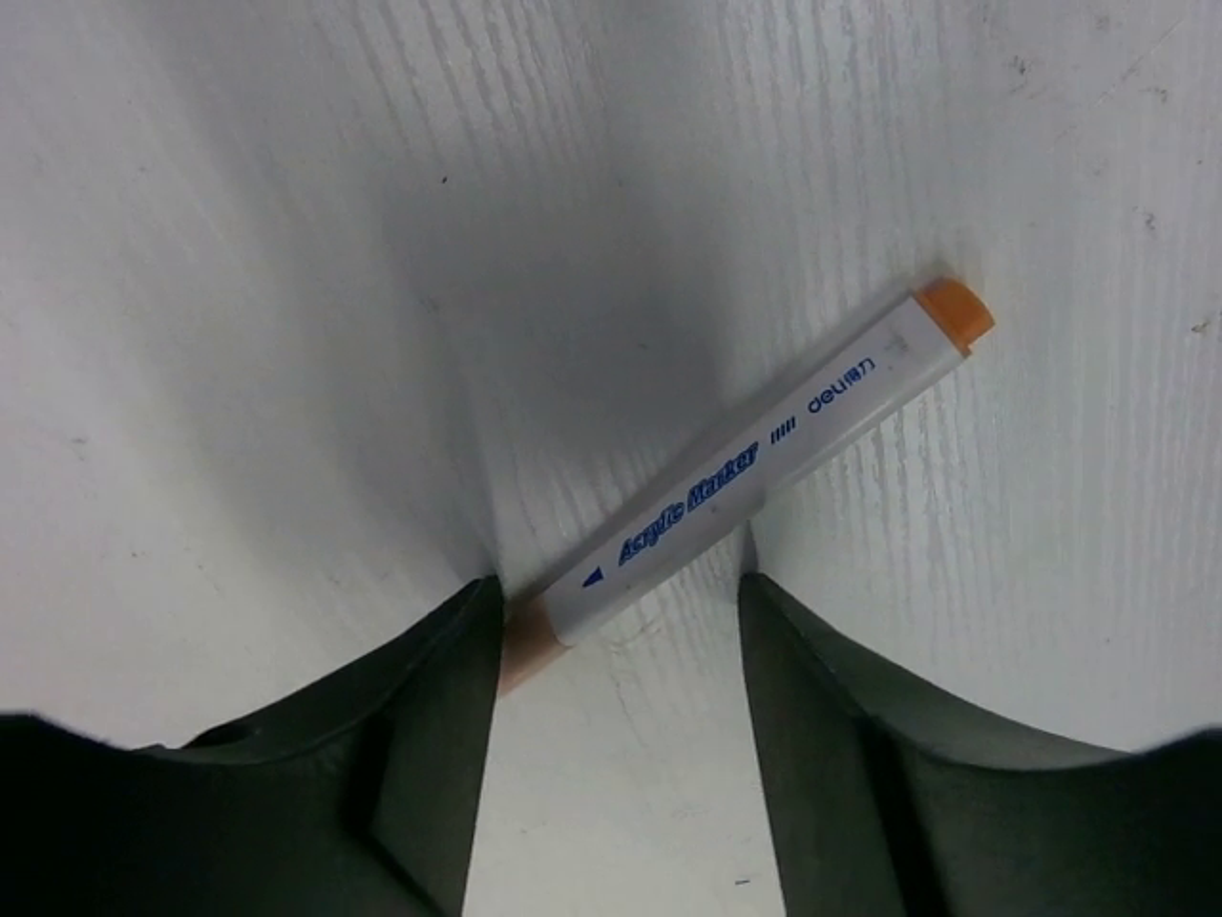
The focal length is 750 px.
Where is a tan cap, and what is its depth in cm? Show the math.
Position in the image: (948, 300)
Endpoints: (933, 282), (979, 336)
Apparent size = √((979 - 933)² + (336 - 282)²) = 71 px
Physical size ≈ 1.0 cm
Distance = focal length · physical size / apparent size = 750 · 1.0 / 71 = 10.6 cm
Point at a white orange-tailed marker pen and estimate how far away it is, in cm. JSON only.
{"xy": [919, 342], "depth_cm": 11.3}
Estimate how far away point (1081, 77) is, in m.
0.099
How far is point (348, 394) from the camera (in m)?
0.124
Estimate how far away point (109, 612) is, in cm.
14.9
